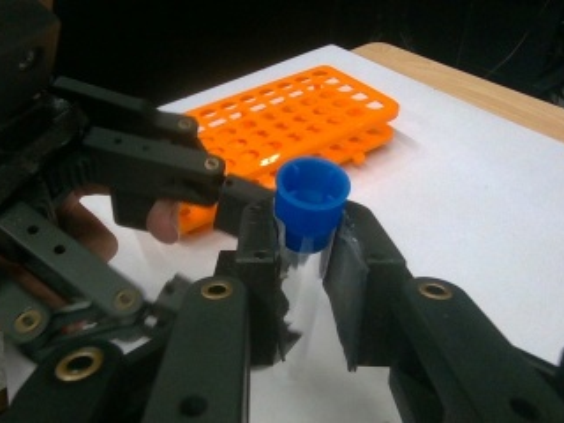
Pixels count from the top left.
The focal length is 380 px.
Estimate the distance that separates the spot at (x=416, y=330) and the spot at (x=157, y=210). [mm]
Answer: 134 mm.
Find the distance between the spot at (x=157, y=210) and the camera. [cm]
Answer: 16.8 cm.
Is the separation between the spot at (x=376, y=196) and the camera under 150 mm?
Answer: Nope.
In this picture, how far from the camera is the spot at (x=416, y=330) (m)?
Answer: 0.059 m.
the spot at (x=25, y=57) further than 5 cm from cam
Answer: Yep.
